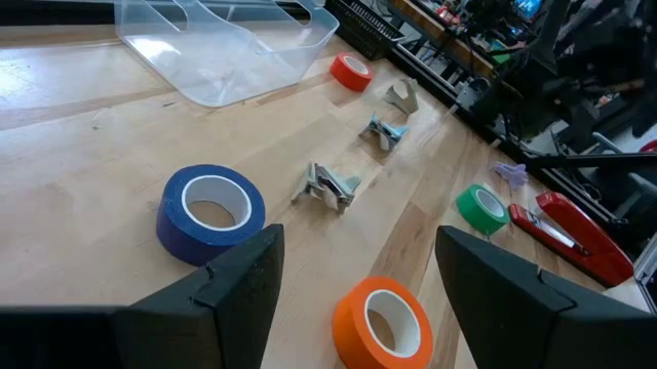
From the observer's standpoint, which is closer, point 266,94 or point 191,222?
point 191,222

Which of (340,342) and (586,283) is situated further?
(586,283)

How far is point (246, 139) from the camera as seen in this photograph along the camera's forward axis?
0.976 ft

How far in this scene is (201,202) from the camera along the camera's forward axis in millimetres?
225

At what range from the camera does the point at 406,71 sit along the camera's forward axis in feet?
2.35

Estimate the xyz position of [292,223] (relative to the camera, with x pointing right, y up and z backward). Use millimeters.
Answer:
(-30, -29, -258)

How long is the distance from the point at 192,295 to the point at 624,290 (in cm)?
67.5

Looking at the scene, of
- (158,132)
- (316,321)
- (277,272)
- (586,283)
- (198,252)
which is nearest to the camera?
(277,272)

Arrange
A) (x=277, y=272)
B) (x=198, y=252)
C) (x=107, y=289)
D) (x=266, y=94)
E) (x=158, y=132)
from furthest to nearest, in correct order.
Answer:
1. (x=266, y=94)
2. (x=158, y=132)
3. (x=198, y=252)
4. (x=107, y=289)
5. (x=277, y=272)

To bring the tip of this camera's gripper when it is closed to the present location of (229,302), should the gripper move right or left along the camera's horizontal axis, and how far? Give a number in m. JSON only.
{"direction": "left", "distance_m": 0.029}

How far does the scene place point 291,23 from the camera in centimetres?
53.7

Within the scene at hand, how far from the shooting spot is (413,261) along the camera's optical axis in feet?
0.99

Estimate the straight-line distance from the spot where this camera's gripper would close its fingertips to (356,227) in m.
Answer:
0.19

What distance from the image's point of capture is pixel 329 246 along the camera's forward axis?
26.2 cm

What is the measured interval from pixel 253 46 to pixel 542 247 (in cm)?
45.2

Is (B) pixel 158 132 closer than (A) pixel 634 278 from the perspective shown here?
Yes

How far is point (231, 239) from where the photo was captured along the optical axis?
0.19 metres

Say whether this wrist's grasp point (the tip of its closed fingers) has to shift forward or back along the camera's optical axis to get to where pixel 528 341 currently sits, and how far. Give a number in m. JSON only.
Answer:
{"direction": "back", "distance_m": 0.045}

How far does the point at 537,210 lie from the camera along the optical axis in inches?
21.67

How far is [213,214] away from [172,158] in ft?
0.18

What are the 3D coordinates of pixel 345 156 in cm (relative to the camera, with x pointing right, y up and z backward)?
(1.6, 3.4, -36.4)

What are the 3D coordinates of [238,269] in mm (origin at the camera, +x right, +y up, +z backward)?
(-20, -18, -73)

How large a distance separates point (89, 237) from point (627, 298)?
2.206 feet

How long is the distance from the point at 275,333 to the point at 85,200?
134mm

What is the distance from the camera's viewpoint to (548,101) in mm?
519

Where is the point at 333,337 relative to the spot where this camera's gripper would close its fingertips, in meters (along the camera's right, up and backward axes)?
(-0.009, -0.077, -0.101)

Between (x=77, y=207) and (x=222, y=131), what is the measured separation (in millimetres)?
129
